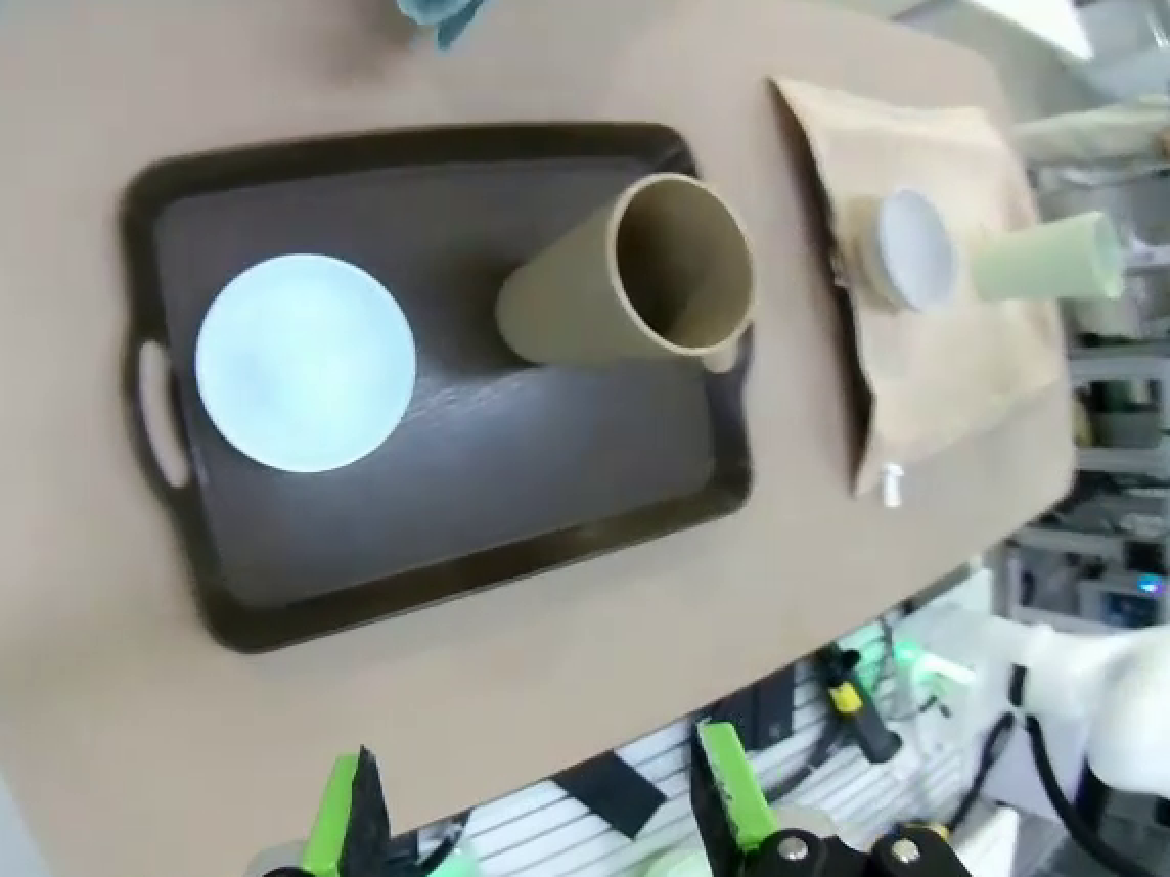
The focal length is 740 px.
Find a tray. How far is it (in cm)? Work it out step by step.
Position in the image: (518, 471)
Edges: (368, 136), (496, 584)
Span in the image = √((496 - 368)² + (584 - 136)²) = 466 px
Actual span ≈ 28.6 cm
Depth = focal length × actual span / span in the image = 740 × 28.6 / 466 = 45.4 cm
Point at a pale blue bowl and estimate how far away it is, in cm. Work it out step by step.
Position in the image: (303, 340)
Edges: (306, 256), (306, 471)
Span in the image = 471 - 256 = 215 px
Actual span ≈ 11.3 cm
Depth = focal length × actual span / span in the image = 740 × 11.3 / 215 = 38.9 cm
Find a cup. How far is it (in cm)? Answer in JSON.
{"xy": [649, 283], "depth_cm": 42.3}
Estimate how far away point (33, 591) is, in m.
0.371
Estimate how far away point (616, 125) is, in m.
0.463
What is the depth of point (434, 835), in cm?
61.2
